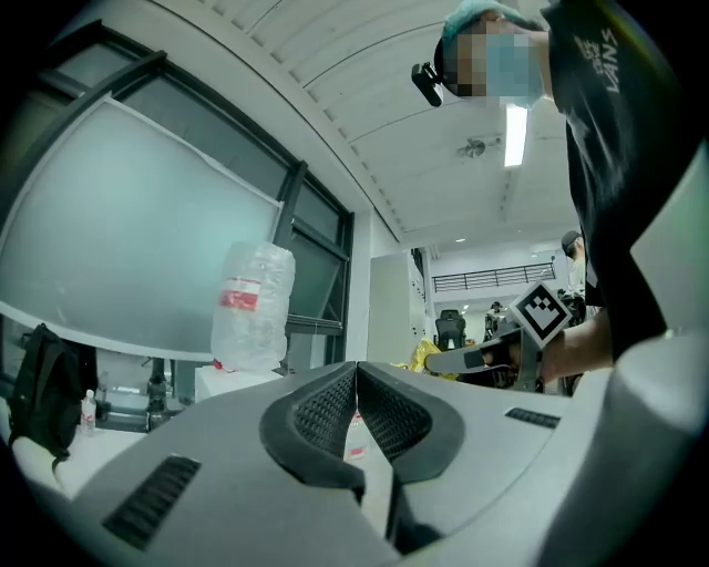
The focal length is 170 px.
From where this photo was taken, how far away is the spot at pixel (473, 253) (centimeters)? 714.8 cm
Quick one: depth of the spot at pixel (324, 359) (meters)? 1.843 m
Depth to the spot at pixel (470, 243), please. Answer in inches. 259.7 in
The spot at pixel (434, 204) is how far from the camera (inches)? 98.1 in
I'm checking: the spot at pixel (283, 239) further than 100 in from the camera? no
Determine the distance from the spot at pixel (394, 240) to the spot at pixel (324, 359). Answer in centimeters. 235.8 cm
